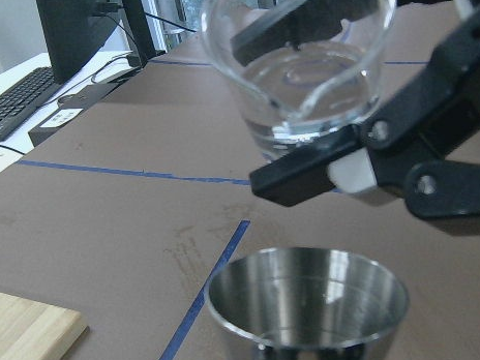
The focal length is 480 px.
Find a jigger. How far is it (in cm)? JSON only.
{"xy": [307, 317], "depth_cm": 19.3}
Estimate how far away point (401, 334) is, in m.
0.37
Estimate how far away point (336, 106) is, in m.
0.14
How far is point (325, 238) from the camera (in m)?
0.48
